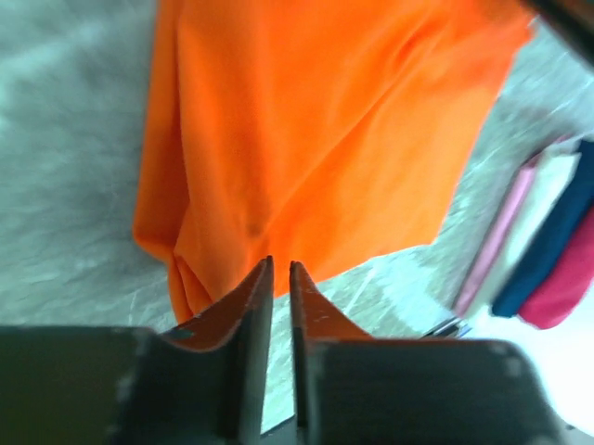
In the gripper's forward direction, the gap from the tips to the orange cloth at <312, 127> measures 3.8 centimeters.
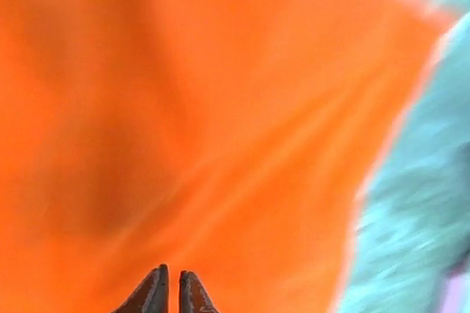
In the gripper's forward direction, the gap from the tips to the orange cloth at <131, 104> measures 7.4 centimeters.
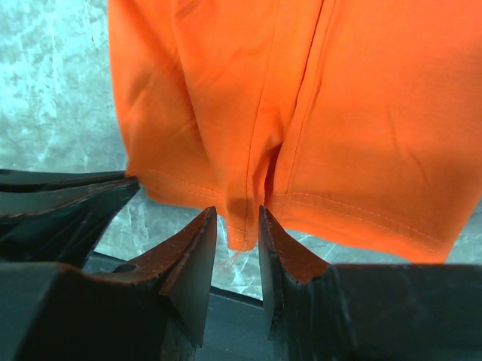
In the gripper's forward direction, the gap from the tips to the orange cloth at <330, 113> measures 4.0 centimeters.
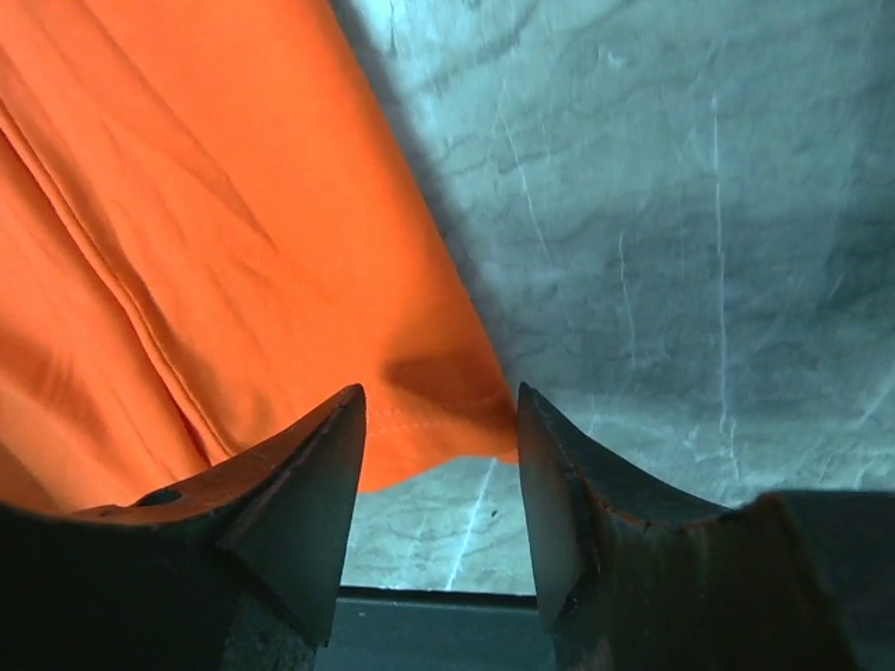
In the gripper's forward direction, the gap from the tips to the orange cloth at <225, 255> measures 3.0 centimeters.
